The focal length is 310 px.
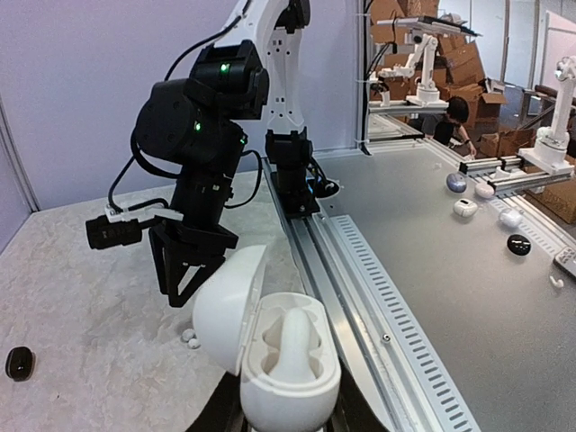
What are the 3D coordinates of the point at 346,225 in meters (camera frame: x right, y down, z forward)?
(0.111, 0.025, 0.554)

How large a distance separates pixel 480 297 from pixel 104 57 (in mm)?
921

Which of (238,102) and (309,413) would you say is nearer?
(309,413)

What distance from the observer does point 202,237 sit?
0.288 m

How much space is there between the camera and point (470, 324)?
0.342 metres

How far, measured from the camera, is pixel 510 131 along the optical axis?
8.144ft

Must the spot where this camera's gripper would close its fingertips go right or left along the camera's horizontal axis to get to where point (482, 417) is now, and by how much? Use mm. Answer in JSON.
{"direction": "right", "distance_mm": 215}

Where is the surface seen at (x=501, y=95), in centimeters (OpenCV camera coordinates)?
(317.2, -170.0, 350.3)

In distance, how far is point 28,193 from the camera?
705mm

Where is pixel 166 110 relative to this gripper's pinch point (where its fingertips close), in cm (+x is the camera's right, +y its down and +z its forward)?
(-9.7, -13.5, 13.6)

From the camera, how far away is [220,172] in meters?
0.300

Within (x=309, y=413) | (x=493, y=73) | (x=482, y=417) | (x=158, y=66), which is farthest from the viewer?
(x=493, y=73)

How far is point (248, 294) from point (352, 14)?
2.675ft

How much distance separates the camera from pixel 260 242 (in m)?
0.532

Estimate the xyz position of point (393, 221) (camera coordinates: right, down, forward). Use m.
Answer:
(0.204, 0.019, 0.553)

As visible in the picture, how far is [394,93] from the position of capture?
127.8 centimetres

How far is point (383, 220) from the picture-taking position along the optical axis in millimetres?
558

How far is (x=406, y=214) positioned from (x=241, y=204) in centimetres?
33.6

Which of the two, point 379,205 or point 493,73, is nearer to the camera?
point 379,205

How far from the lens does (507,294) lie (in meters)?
0.370

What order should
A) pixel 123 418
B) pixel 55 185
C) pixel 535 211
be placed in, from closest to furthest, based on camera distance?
1. pixel 123 418
2. pixel 535 211
3. pixel 55 185

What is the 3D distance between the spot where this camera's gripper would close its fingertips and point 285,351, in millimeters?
34

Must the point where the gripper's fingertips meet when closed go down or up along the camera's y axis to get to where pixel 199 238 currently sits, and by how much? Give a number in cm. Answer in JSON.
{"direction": "up", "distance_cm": 2.7}

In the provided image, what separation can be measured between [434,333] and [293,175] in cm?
38.4

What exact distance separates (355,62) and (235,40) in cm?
53.2

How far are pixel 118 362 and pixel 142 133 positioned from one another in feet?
0.973

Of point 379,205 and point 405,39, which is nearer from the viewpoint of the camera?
point 379,205
